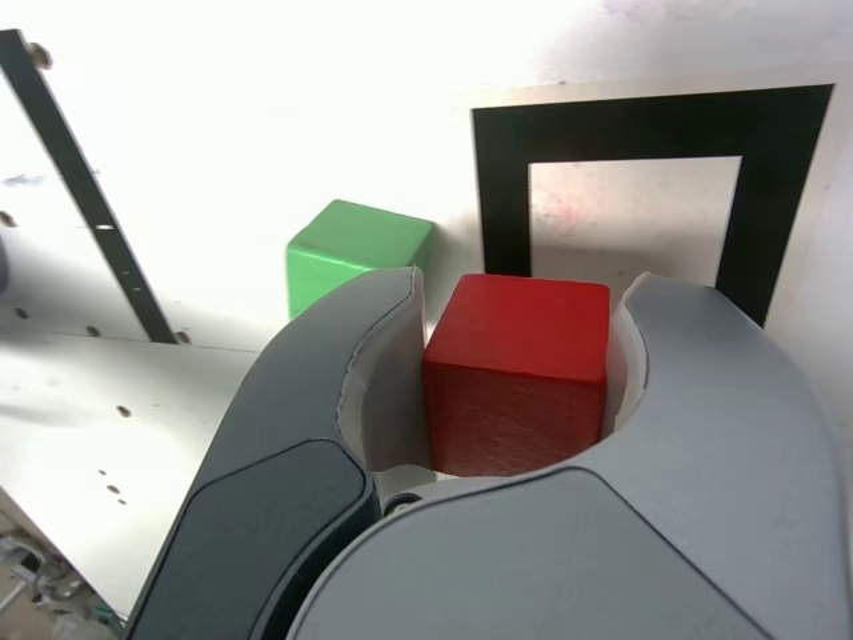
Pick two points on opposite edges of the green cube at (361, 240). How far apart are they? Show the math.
Real span ~ 5.2 cm
Opposite edges: (285, 270), (418, 219)
Apparent span = sqrt((418 - 285)**2 + (270 - 219)**2) = 142 px
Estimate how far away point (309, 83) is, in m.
0.176
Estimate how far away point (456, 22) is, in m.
0.152
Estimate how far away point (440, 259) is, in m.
0.202
